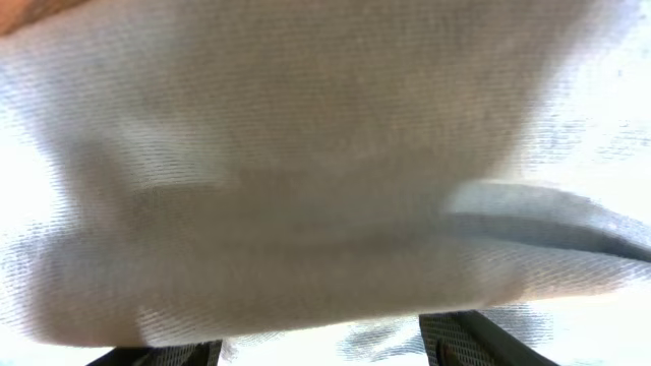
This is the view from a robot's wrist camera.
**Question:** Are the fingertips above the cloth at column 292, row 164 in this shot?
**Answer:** No.

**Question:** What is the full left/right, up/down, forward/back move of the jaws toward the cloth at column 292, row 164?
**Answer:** Left by 1 cm; up by 5 cm; back by 1 cm.

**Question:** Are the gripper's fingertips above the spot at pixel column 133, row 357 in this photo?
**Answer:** Yes.

